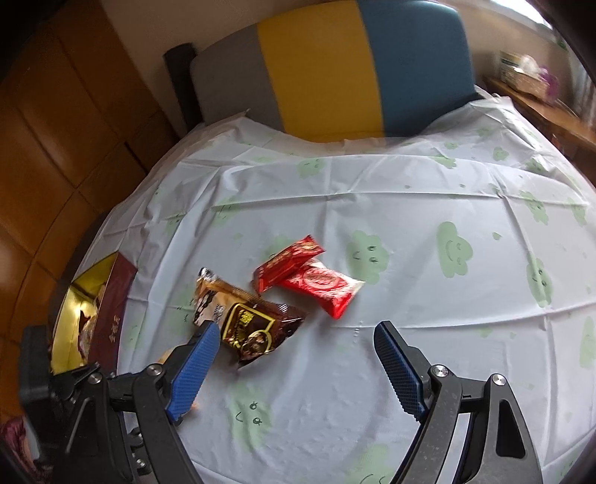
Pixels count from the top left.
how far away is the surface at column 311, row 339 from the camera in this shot Approx. 7.8in
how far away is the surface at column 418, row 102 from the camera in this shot Approx. 21.9in
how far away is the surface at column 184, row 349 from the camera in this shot Approx. 3.3in
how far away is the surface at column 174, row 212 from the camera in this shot Approx. 15.4in
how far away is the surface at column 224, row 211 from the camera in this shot Approx. 13.1in
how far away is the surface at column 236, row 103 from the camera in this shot Approx. 29.5in
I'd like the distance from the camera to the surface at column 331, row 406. Approx. 6.2in
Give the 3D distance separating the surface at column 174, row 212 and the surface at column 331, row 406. Approx. 16.1in
